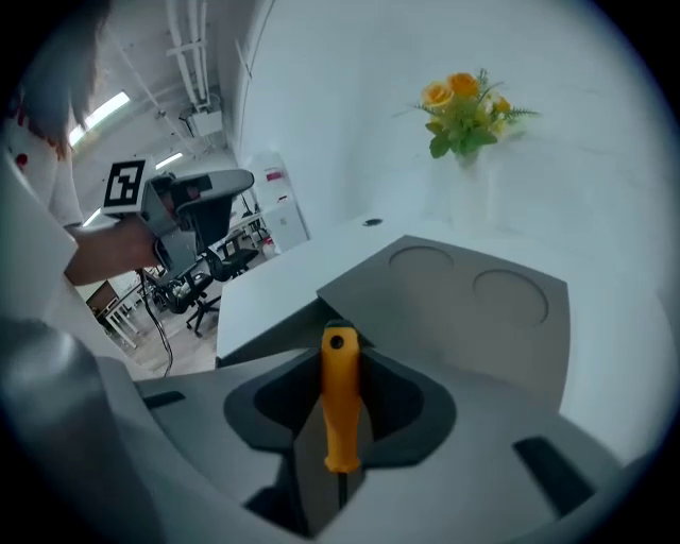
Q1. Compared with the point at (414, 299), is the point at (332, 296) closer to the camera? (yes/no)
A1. no

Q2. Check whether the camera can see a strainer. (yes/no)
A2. no

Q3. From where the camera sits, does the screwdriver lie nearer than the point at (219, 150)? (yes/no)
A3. yes

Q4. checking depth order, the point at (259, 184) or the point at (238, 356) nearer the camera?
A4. the point at (238, 356)

